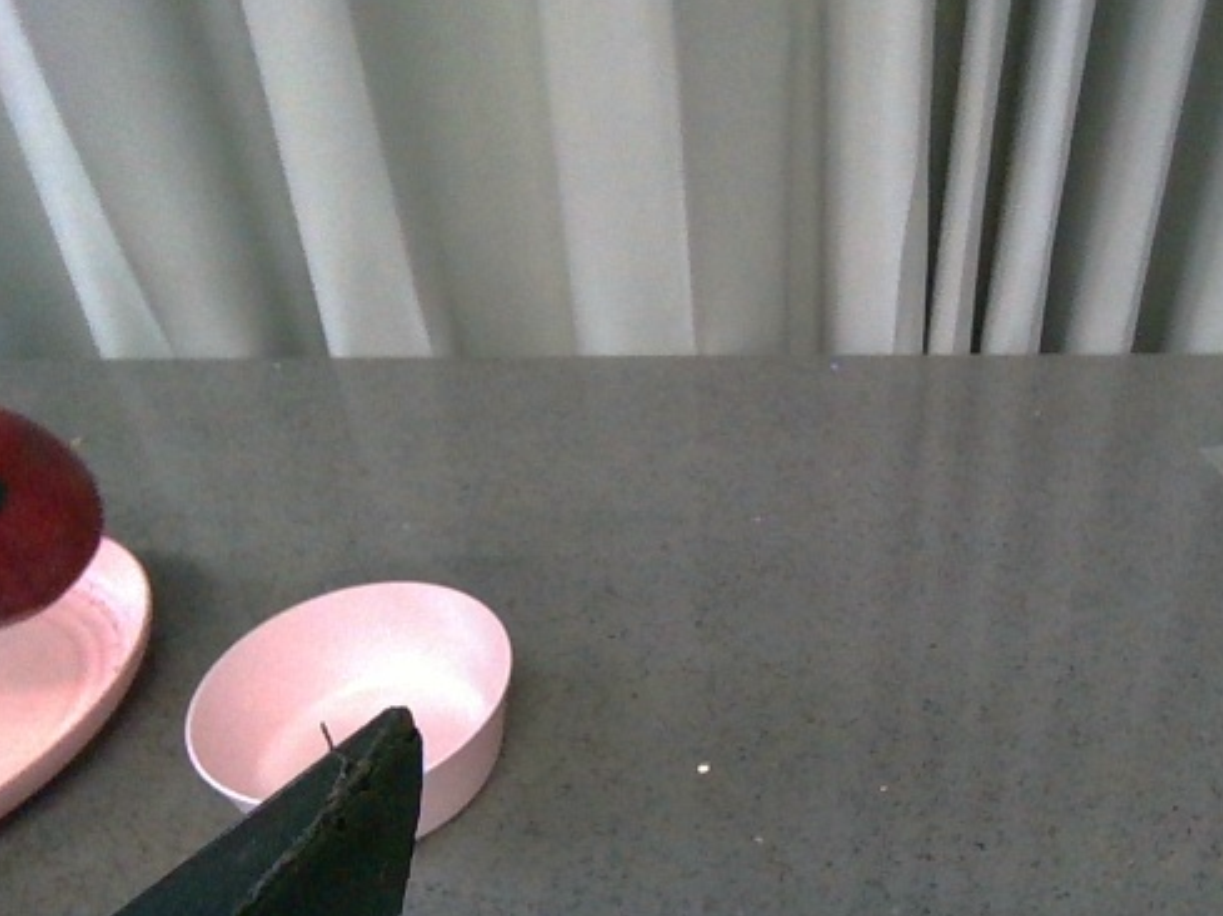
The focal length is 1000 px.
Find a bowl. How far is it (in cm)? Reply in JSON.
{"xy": [353, 651], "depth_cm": 42.6}
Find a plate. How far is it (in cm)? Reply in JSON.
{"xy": [36, 687], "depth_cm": 43.6}
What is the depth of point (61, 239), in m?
0.688
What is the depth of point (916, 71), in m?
0.585
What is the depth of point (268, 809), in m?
0.082
